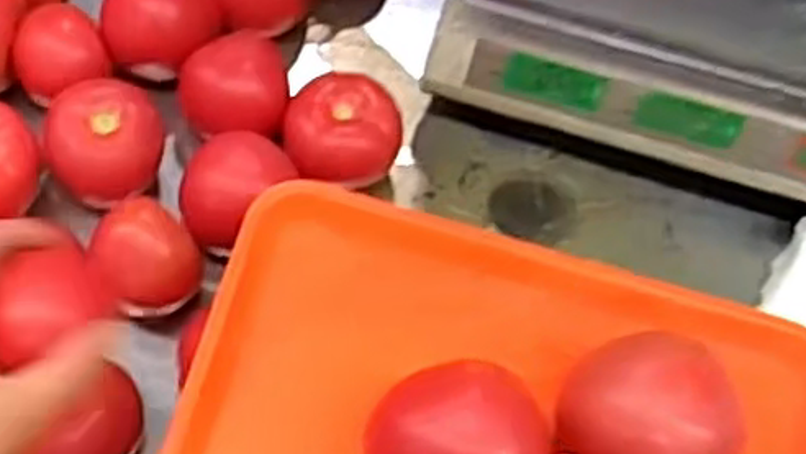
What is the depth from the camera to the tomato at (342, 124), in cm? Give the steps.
Edges: (281, 132), (403, 132)
True size parallel to the image plane ≈ 7.6 cm
Size in the image = 403 - 281 = 122 px
Focal length ≈ 1060 px
Distance from the camera = focal length × true size / size in the image = 1060 × 7.6 / 122 = 66.0 cm
